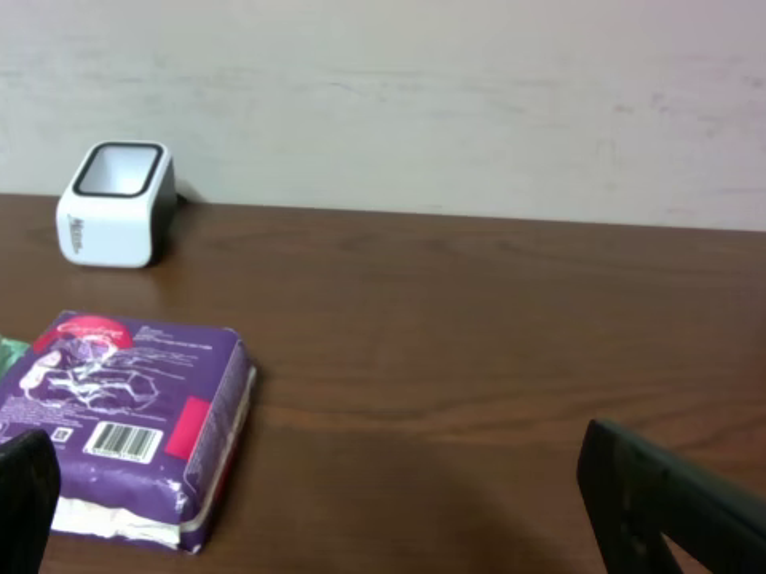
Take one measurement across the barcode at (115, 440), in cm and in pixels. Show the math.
Real size ≈ 3.1 cm
Edges: (91, 436), (157, 447)
Size in pixels = sqrt((157 - 91)^2 + (447 - 436)^2) = 67 px
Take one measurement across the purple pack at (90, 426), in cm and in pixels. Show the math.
Real size ≈ 11.8 cm
Edges: (74, 532), (107, 318)
Size in pixels = sqrt((107 - 74)^2 + (532 - 318)^2) = 217 px
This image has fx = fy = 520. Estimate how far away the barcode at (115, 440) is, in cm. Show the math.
Distance from the camera = focal length * real size / size in pixels = 520 * 3.1 / 67 = 24.1 cm
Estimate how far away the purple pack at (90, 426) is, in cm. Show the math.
Distance from the camera = focal length * real size / size in pixels = 520 * 11.8 / 217 = 28.3 cm
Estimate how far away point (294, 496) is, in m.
0.277
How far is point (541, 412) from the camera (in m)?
0.328
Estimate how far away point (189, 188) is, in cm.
59.8
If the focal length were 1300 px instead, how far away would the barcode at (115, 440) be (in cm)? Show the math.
Distance from the camera = focal length * real size / size in pixels = 1300 * 3.1 / 67 = 60.1 cm
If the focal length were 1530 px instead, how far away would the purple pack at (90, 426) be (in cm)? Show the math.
Distance from the camera = focal length * real size / size in pixels = 1530 * 11.8 / 217 = 83.2 cm
